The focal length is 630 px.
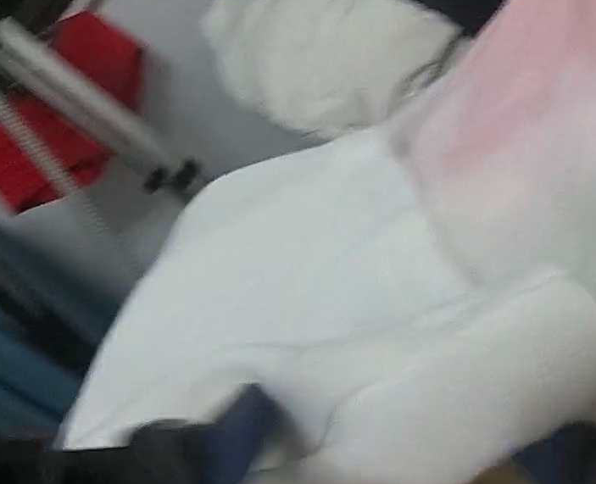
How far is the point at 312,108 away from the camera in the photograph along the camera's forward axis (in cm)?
74.8

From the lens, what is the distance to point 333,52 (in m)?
0.743

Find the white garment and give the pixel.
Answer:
[375, 314]

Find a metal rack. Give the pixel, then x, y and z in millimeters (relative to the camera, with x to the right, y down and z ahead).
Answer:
(70, 94), at (-391, -247, 1006)

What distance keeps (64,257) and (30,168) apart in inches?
13.82

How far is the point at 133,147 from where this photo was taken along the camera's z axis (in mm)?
1058

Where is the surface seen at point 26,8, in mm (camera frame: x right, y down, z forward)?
(-636, -528, 1285)

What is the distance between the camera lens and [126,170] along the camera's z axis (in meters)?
1.292

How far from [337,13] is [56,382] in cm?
124.8

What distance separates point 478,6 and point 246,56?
1.142 ft

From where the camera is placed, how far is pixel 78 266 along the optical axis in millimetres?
1435

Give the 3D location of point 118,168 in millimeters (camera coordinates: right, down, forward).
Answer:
(-380, -154, 1286)

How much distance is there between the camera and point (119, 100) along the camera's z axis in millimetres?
1215

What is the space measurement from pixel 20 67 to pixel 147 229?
494 millimetres

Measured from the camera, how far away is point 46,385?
1.566 meters

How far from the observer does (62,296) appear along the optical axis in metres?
1.380
